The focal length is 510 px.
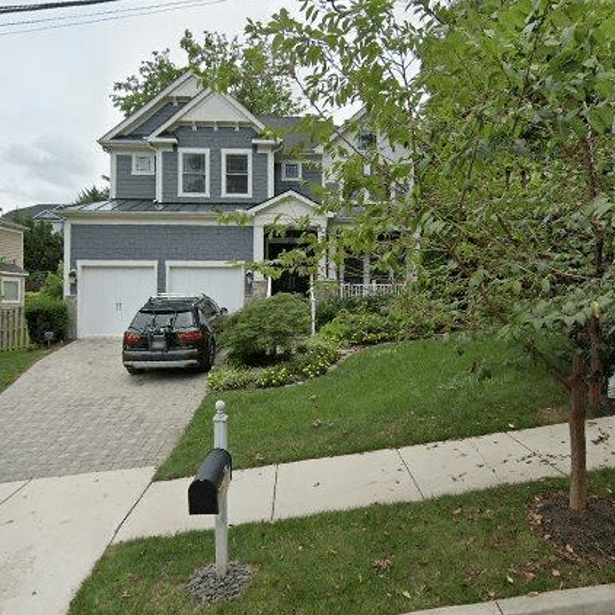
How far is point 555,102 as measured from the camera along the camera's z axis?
205cm

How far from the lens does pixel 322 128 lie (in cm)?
282

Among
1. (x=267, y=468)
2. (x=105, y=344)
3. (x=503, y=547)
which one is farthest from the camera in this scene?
(x=105, y=344)

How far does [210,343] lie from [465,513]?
7195mm

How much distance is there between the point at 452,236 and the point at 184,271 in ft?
43.5

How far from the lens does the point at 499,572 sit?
10.6 ft

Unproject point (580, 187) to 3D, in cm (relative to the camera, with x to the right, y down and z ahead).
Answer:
(160, -70, 289)

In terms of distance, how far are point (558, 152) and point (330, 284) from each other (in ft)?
5.53

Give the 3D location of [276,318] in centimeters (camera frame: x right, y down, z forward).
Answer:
(-57, 19, 932)

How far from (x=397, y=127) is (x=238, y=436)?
4397 mm

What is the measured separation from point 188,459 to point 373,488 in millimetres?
2228

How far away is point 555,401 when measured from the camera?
613 cm

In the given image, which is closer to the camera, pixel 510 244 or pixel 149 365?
pixel 510 244

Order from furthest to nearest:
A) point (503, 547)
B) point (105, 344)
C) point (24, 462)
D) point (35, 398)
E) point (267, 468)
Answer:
point (105, 344) > point (35, 398) > point (24, 462) > point (267, 468) > point (503, 547)

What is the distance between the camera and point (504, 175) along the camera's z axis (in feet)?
9.91

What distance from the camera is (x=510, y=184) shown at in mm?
2980

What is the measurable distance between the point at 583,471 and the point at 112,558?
11.5 feet

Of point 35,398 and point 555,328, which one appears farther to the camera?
point 35,398

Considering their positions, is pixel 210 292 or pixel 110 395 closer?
pixel 110 395

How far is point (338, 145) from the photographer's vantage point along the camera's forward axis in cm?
319

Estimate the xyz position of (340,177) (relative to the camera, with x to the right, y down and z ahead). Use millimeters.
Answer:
(204, -806, 3090)

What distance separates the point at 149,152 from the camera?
16982 mm

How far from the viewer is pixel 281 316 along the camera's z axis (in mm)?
9355
